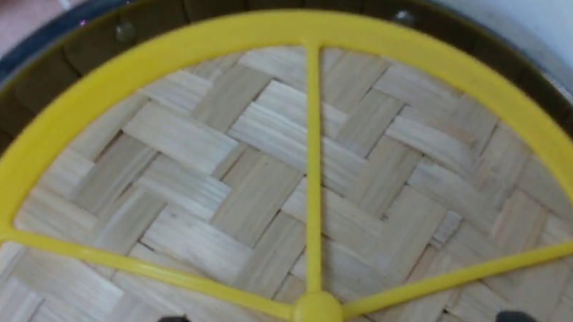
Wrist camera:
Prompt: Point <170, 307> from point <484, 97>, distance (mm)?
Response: 121

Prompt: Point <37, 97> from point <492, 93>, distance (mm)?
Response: 145

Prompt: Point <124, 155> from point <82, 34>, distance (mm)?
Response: 41

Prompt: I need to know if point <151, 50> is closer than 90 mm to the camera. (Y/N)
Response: N.

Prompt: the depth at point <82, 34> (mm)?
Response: 209

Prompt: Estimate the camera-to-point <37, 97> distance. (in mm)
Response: 209

